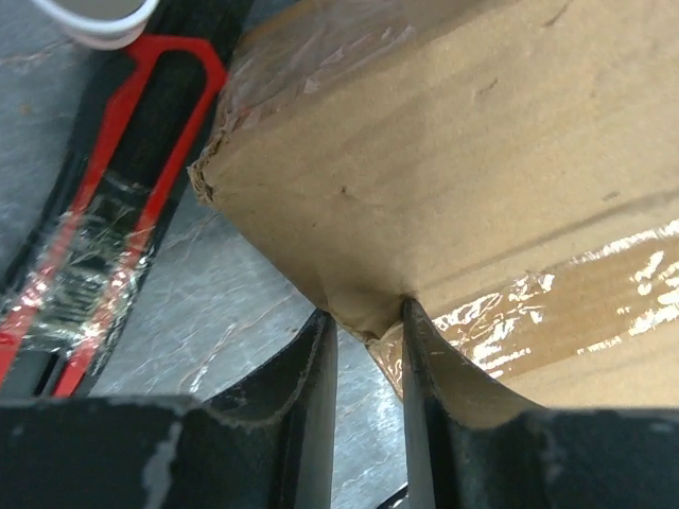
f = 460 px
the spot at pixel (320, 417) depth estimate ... 0.097m
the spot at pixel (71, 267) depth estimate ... 0.140m
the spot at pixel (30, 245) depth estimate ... 0.137m
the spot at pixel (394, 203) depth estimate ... 0.111m
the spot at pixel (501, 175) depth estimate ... 0.109m
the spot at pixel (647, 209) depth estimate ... 0.118m
